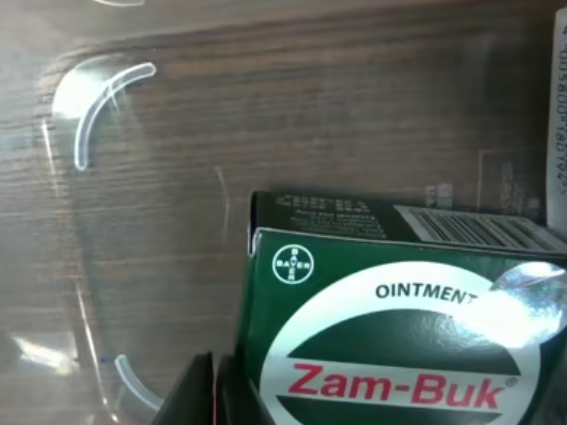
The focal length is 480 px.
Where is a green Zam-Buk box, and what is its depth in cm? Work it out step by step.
Pixel: (398, 390)
Endpoints: (240, 323), (558, 357)
Size in pixels = √((558 − 240)² + (357 − 323)²) = 320 px
Actual size ≈ 6.3 cm
Distance = focal length × actual size / size in pixels = 480 × 6.3 / 320 = 9.4 cm
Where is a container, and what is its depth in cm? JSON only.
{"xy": [32, 112], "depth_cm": 11.7}
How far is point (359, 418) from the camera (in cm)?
9.7
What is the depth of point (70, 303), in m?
0.132
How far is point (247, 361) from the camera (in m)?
0.093
